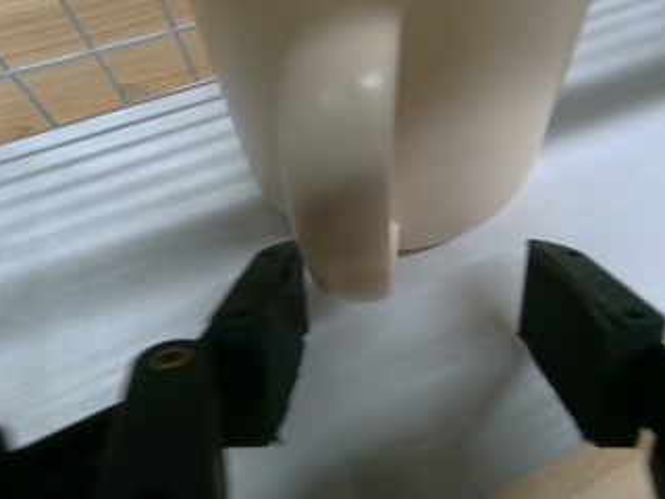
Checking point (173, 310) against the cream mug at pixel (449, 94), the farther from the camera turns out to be point (173, 310).
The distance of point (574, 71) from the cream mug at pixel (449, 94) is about 10.3 cm.
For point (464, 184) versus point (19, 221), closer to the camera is point (464, 184).
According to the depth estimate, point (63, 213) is 14.2 cm from the camera.
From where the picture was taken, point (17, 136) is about 18.3 cm away.
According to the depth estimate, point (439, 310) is 11.4 cm from the camera.
